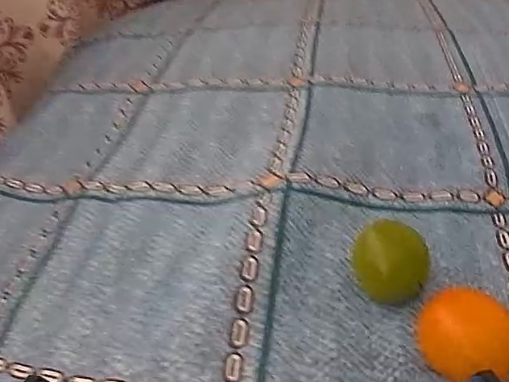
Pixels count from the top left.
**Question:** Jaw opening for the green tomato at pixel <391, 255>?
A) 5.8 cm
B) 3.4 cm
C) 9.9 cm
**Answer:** B

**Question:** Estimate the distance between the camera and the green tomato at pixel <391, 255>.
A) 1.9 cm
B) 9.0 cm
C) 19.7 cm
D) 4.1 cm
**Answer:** C

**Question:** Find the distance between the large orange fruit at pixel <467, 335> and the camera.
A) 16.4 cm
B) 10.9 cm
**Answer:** A

